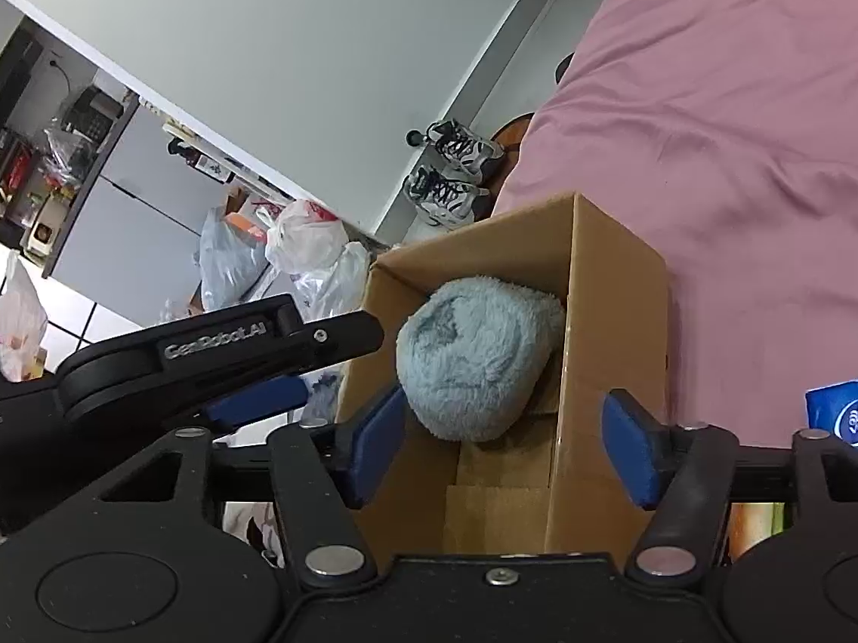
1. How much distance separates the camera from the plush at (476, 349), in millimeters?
Approx. 282 mm.
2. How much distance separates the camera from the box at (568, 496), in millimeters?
Approx. 189 mm.
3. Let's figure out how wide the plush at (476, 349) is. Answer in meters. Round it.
Approx. 0.08 m.
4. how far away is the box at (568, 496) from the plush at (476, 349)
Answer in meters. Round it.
Approx. 0.11 m.
